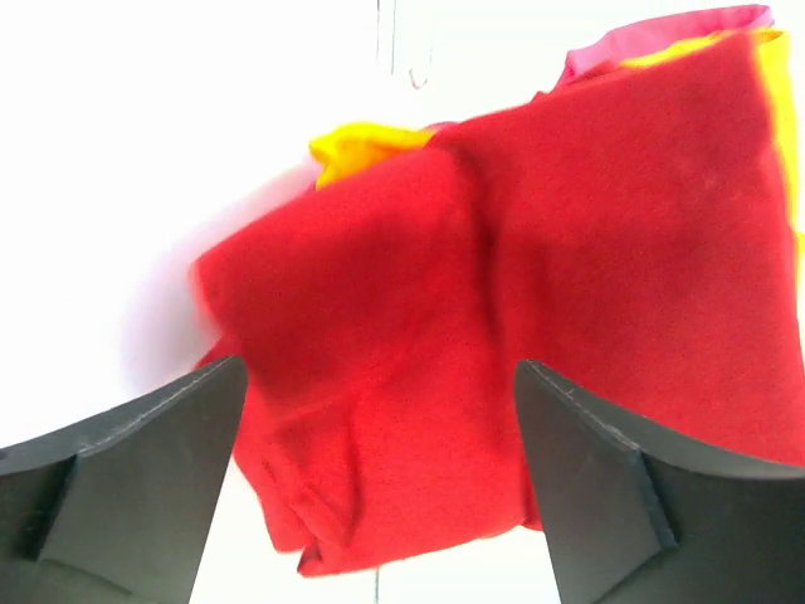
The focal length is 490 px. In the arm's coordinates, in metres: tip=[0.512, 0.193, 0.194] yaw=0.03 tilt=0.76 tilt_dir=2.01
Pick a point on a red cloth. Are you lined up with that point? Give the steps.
Red cloth: at (596, 229)
Spot straight below the gripper: (422, 334)
Offset right in the picture ≈ 0.059 m
Offset up in the picture ≈ 0.040 m
Picture right, in the arm's axes = (cos(yaw), sin(yaw)) = (cos(0.03), sin(0.03)) = (1.000, 0.030)
Picture up, in the arm's axes = (-sin(yaw), cos(yaw)) = (-0.030, 1.000)
Move = offset right · picture right + offset up · picture up = 0.059 · (1.000, 0.030) + 0.040 · (-0.030, 1.000) = (0.058, 0.042) m
Goal = tip + move = (0.512, 0.193) + (0.058, 0.042) = (0.570, 0.235) m
Distance to move = √(0.058² + 0.042²) = 0.072 m
Lined up (within 0.02 m)? 0.072 ≥ 0.02, so no
